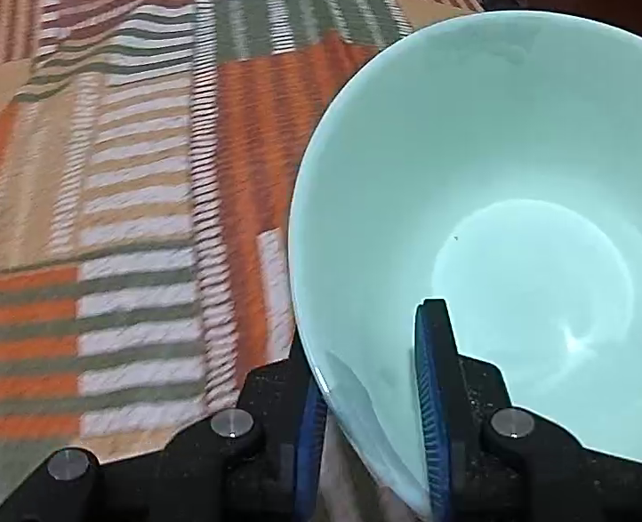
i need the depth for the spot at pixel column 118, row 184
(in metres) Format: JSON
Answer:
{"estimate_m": 0.358}
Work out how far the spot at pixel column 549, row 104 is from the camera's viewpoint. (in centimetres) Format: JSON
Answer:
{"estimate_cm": 14.7}
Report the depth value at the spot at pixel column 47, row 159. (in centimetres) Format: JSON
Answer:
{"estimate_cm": 37.8}
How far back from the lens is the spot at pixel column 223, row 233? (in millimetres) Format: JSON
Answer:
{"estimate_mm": 332}
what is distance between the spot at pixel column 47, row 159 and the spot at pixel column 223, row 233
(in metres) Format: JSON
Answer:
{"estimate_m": 0.167}
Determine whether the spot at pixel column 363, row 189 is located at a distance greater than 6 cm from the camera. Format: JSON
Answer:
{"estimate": true}
